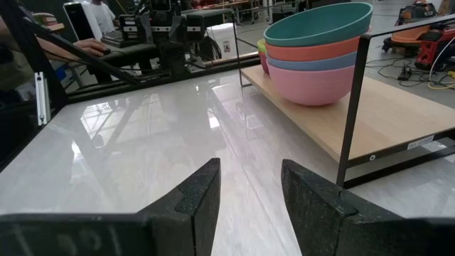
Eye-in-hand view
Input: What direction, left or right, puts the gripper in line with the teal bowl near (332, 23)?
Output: right
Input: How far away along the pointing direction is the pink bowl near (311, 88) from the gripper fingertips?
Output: 24.7 cm
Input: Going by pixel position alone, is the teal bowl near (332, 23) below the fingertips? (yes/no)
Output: no
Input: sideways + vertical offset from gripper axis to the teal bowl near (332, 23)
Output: right: 15.8 cm; up: 8.7 cm
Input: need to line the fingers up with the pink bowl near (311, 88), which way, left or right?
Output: right
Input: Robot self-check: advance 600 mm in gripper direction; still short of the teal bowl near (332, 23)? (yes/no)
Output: no
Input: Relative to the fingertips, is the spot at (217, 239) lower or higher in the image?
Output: lower
